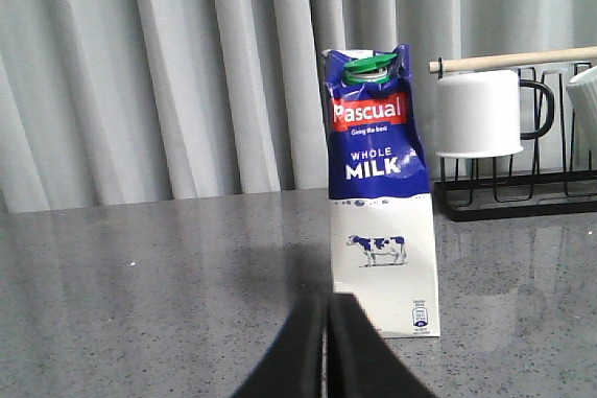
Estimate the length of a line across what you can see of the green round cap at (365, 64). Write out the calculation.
Actual size ≈ 3.0 cm
Endpoints: (344, 69), (391, 59)
Size in the image = √((391 − 344)² + (69 − 59)²) = 48 px
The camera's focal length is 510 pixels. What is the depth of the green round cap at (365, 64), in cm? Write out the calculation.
Distance = focal length × actual size / size in the image = 510 × 3.0 / 48 = 31.9 cm
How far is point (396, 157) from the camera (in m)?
0.328
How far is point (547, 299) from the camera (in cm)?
40.0
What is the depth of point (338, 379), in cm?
8.6
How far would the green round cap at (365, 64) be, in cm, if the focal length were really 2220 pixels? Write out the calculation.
Distance = focal length × actual size / size in the image = 2220 × 3.0 / 48 = 138.8 cm
